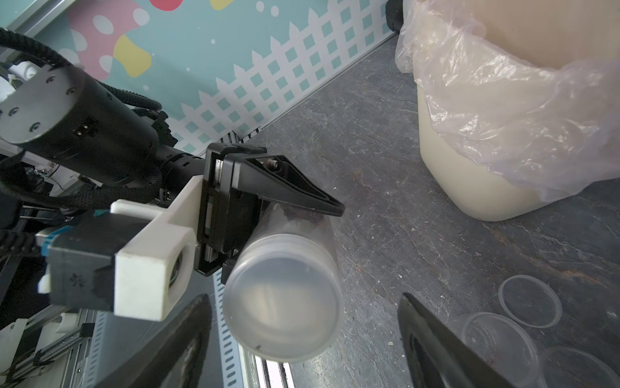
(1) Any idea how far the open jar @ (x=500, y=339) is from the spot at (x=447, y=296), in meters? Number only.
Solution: 0.065
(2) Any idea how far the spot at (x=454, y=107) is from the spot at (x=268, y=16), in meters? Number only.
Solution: 0.542
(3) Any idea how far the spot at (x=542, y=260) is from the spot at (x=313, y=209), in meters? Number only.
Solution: 0.351
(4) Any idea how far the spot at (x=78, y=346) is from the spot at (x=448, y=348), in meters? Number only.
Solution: 0.855
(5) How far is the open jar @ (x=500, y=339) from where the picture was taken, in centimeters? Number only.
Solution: 27.4
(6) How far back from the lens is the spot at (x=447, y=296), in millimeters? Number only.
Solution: 313
